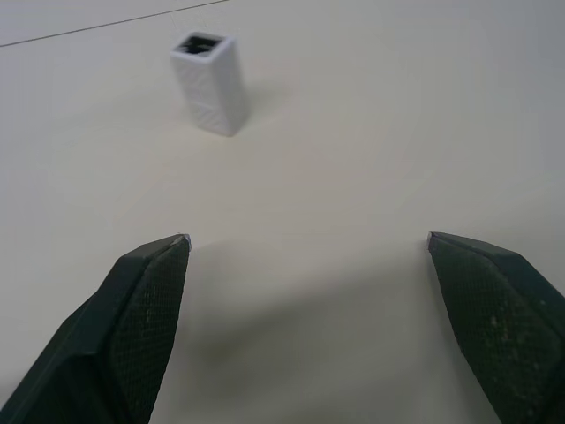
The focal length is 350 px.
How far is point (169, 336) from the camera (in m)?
0.080
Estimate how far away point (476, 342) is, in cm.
7.5
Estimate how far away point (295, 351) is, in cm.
8.9
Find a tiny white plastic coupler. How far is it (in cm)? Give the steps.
Location: (210, 81)
Opposite edges: (198, 33), (221, 134)
Size in pixels = sqrt((221 - 198)^2 + (134 - 33)^2) = 104 px
Real size: about 3.5 cm
Distance = focal length * real size / size in pixels = 350 * 3.5 / 104 = 11.8 cm
